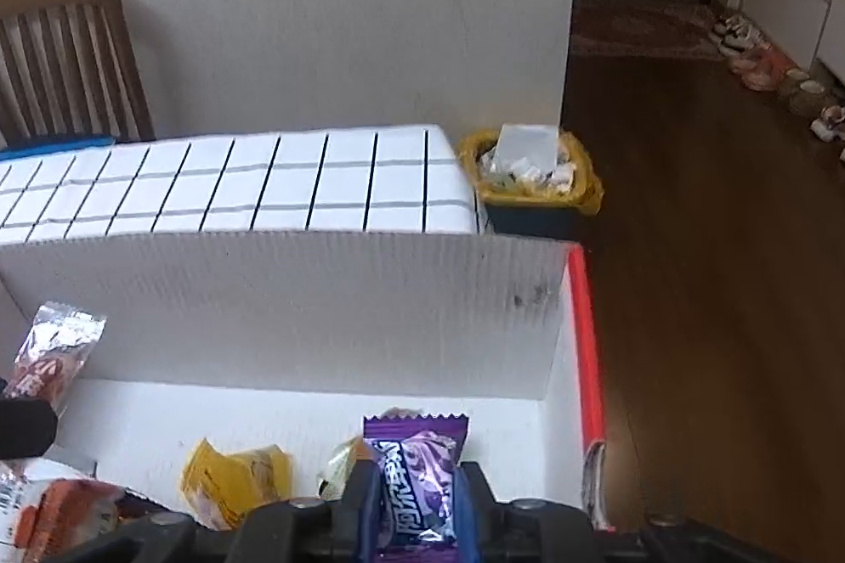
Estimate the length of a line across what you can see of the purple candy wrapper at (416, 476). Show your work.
Actual span ≈ 2.9 cm
Edge pixels: (415, 417), (419, 546)
Apparent span = sqrt((419 - 415)^2 + (546 - 417)^2) = 129 px
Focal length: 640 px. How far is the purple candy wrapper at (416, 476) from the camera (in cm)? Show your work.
Distance = focal length * actual span / apparent span = 640 * 2.9 / 129 = 14.4 cm
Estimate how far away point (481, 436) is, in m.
0.303
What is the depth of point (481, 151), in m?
1.214
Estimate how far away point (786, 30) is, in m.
1.956
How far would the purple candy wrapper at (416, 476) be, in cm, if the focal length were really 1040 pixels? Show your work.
Distance = focal length * actual span / apparent span = 1040 * 2.9 / 129 = 23.4 cm
